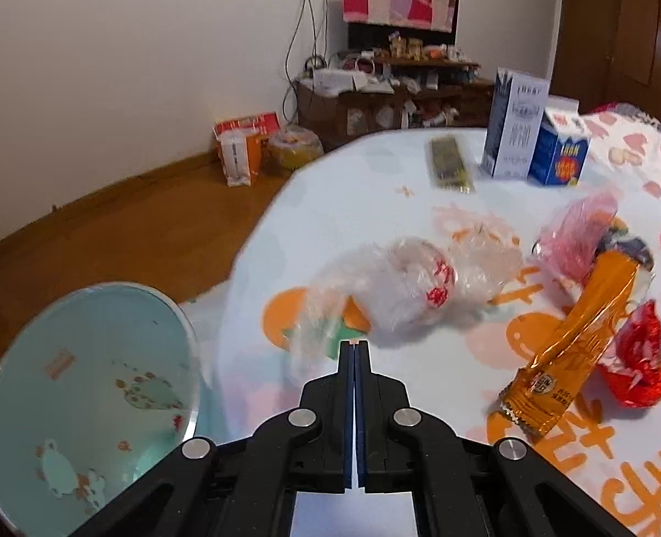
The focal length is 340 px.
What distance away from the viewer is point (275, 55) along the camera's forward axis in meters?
1.682

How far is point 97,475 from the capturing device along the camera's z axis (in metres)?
0.252

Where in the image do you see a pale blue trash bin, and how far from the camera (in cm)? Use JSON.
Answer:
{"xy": [89, 385], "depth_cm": 27.0}

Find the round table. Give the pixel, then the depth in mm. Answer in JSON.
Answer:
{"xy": [330, 193], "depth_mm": 319}

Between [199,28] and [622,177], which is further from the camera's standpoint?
[199,28]

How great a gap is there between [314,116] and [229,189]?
66.0 cm

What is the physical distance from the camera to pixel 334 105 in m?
1.611

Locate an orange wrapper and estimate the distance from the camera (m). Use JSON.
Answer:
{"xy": [576, 341], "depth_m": 0.149}

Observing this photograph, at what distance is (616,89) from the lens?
2.159 m

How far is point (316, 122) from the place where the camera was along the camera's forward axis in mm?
1831

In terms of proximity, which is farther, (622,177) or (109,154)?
(109,154)

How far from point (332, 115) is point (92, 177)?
1.418 metres

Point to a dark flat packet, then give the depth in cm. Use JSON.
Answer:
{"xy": [448, 163], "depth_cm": 35.9}

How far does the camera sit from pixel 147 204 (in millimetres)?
1567

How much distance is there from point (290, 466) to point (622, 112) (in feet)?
6.858

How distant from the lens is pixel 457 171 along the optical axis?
0.345m

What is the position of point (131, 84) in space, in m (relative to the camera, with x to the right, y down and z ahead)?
(-1.074, -0.971, 1.372)

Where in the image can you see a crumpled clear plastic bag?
[406,286]

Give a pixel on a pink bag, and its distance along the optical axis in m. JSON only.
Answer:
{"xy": [576, 232], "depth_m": 0.199}

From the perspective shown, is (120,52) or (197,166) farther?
(197,166)

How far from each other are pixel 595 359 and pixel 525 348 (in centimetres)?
5.1

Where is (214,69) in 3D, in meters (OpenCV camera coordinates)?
(-0.662, -1.100, 1.571)

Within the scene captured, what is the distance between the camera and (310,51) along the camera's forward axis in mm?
1762
